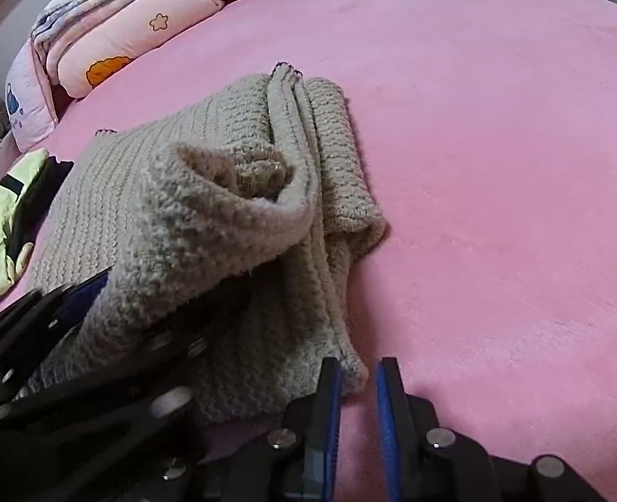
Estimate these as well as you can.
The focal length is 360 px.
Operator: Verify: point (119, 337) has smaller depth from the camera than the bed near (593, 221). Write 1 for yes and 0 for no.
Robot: 1
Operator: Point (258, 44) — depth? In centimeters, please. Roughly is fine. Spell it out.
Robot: fifty-three centimetres
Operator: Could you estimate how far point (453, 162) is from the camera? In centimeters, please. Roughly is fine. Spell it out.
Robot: twenty centimetres
